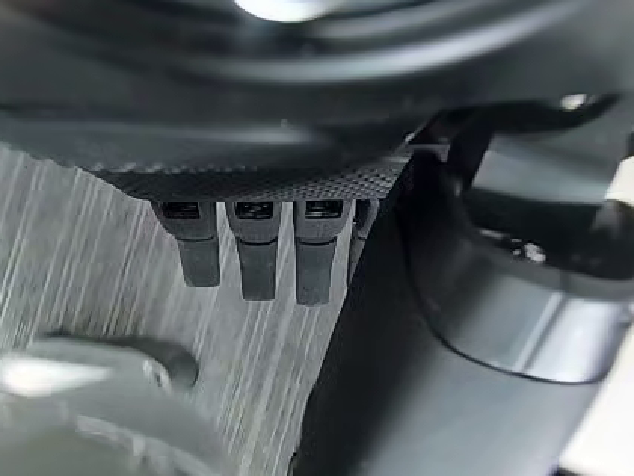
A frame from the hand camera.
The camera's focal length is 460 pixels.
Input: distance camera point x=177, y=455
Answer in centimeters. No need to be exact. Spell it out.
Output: fifteen centimetres
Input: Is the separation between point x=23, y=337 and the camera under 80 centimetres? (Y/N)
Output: Y
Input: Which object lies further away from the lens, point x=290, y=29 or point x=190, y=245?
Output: point x=190, y=245
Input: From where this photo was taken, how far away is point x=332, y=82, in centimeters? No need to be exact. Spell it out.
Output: five centimetres
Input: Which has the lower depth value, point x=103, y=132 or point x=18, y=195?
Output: point x=103, y=132
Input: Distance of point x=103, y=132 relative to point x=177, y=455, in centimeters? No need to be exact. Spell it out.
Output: thirteen centimetres
